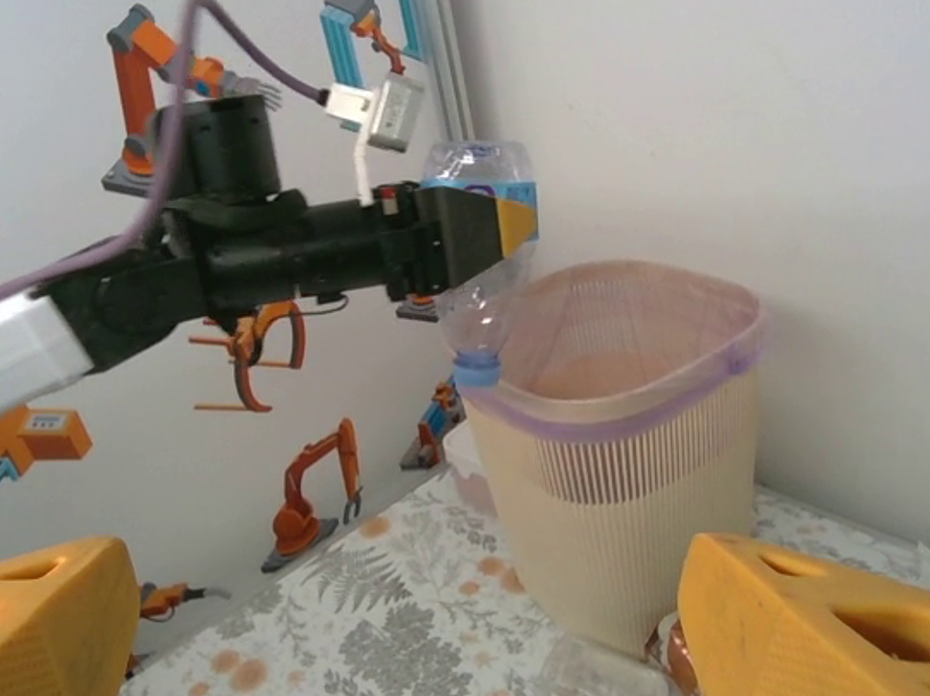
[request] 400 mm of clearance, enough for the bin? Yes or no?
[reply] yes
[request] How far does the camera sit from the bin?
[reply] Maybe 533 mm.
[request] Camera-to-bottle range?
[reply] It's about 412 mm away.
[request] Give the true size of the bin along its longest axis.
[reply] I'd put the bin at 371 mm.
